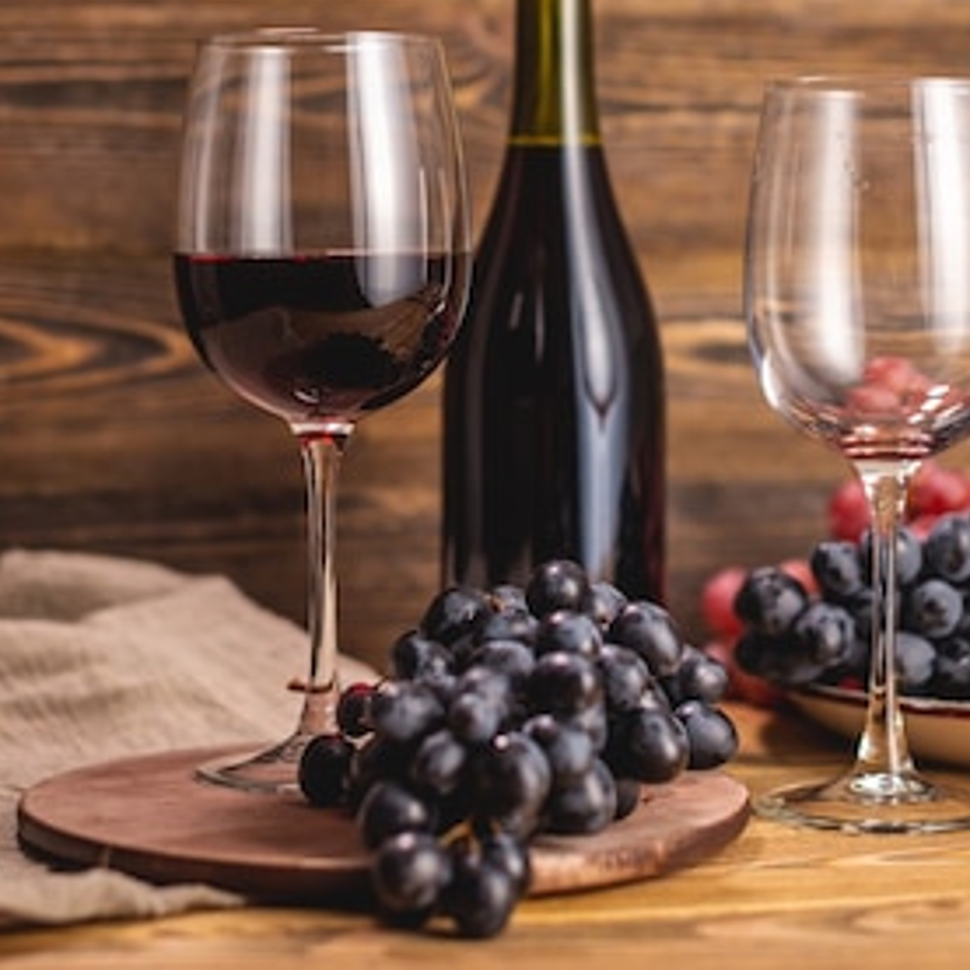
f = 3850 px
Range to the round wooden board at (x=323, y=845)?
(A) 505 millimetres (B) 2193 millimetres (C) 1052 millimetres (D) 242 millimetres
C
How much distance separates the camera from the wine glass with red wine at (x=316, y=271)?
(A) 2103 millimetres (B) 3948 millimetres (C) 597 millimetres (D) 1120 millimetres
D
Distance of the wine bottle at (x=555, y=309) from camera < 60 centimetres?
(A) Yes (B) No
B
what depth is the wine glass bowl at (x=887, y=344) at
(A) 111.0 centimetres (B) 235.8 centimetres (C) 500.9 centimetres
A
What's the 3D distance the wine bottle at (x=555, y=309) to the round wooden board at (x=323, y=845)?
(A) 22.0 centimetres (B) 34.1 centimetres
B
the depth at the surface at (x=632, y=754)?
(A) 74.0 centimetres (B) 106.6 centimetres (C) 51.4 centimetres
B
